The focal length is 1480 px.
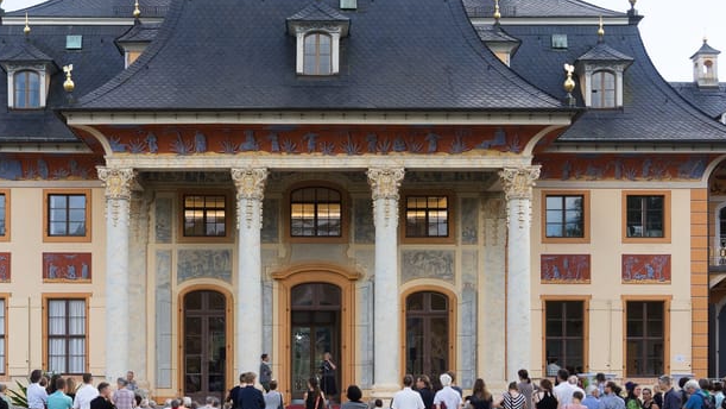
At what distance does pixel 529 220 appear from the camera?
34202mm

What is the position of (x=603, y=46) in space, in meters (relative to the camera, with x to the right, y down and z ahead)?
(6.30, -4.14, 39.06)

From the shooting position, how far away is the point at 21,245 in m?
37.2

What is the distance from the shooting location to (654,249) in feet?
124

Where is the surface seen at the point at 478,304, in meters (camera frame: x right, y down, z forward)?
(2.87, 2.50, 37.12)

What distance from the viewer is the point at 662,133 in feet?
123

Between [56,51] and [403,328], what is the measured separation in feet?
39.7

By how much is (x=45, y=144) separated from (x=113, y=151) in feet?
11.5

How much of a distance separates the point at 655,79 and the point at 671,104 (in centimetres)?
119

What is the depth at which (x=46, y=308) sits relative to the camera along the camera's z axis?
37324 millimetres

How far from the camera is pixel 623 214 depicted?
37708 millimetres

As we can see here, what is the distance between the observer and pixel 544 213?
124 ft

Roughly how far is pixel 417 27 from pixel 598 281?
790 centimetres

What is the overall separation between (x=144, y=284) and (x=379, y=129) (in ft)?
24.8

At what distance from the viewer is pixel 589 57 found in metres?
38.7

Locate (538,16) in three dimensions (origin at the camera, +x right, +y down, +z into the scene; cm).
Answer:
(480, -515, 4055)

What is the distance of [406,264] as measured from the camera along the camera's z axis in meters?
37.2

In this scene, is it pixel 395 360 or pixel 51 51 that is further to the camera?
pixel 51 51

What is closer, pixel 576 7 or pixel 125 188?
pixel 125 188

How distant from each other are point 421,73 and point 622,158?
6.19 meters

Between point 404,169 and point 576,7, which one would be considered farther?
point 576,7
